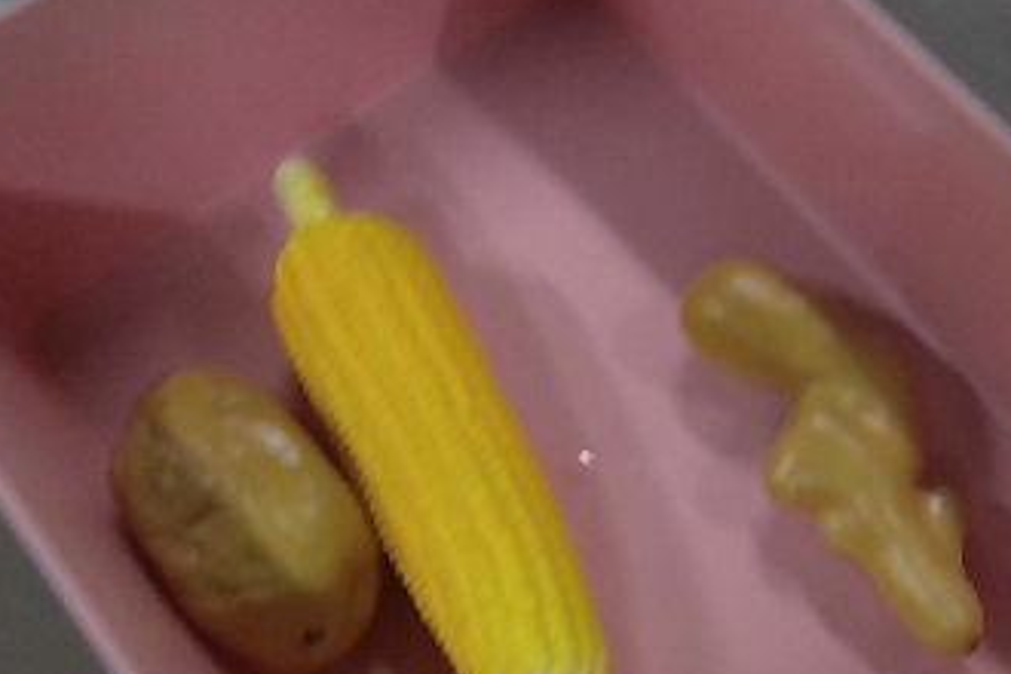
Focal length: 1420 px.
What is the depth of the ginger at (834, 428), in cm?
40.4
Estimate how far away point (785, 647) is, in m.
0.400
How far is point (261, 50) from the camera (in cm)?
42.1
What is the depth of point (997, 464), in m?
0.417
